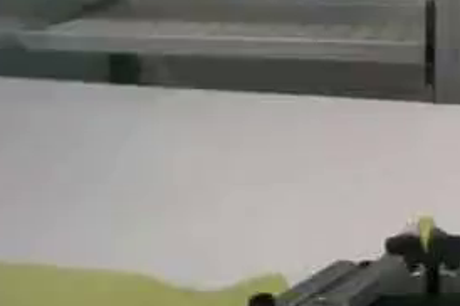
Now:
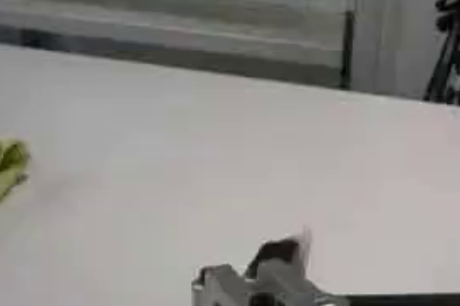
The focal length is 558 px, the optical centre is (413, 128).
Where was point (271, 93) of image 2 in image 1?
[361, 114]
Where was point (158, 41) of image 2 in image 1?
[235, 53]
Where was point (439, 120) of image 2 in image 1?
out of view
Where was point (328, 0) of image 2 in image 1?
out of view
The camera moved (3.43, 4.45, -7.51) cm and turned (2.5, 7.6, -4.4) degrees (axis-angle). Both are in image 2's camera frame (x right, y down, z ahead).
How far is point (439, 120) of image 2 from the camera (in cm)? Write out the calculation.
In image 1: out of view, so can't triangulate
Depth by eye ≈ 62.4 cm
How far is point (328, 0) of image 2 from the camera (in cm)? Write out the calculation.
In image 1: out of view, so can't triangulate
Depth by eye ≈ 146.4 cm
